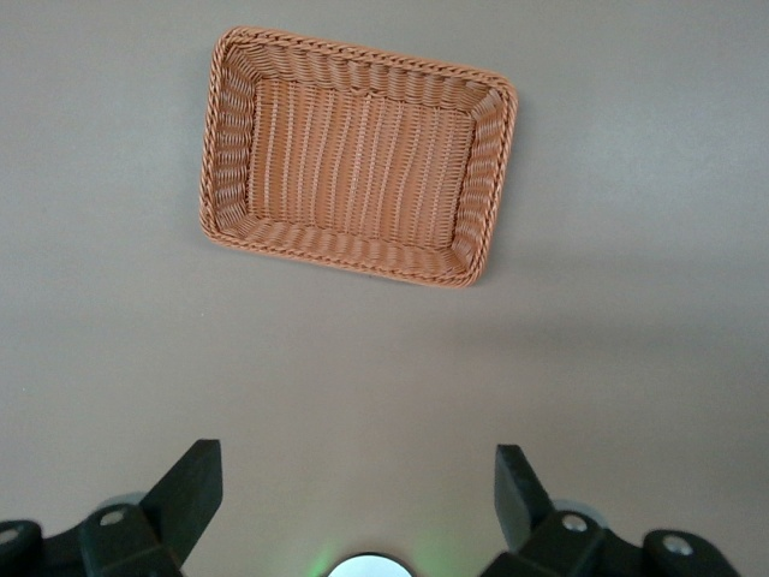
Input: Would the wicker basket seen at (353, 156) go between two walls 20cm apart? True or false?
Output: False
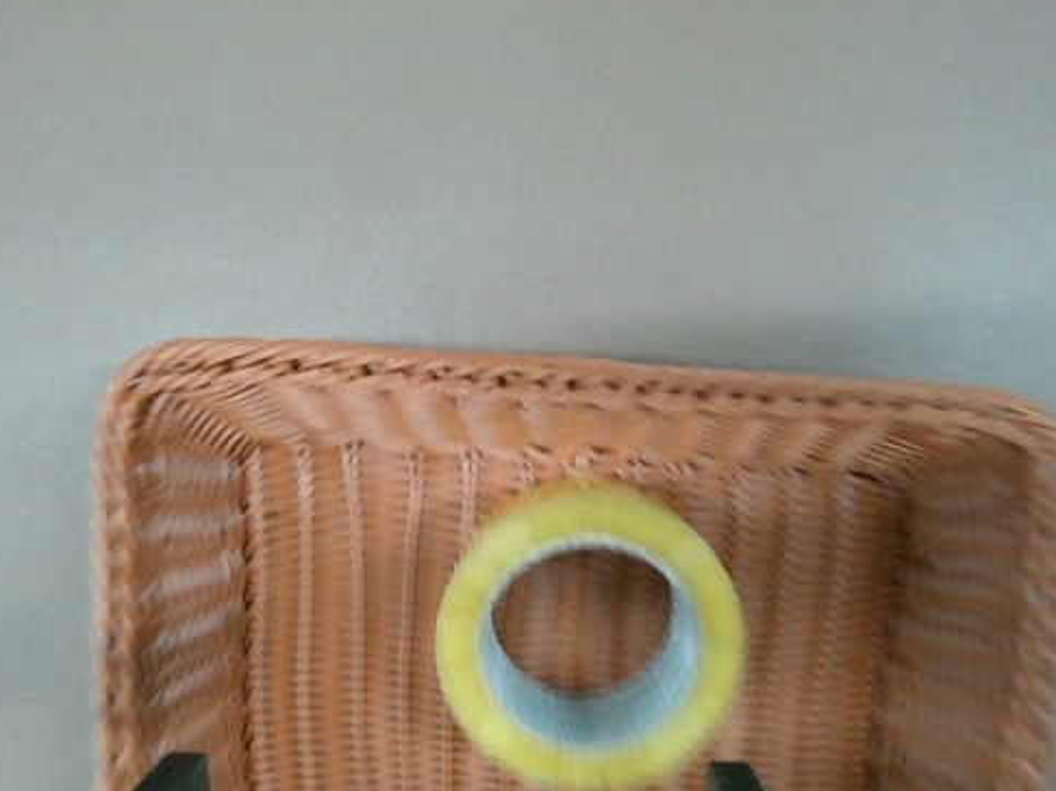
Input: Would the tape seen at (616, 739) go between two walls 26cm apart? True or false?
Output: True
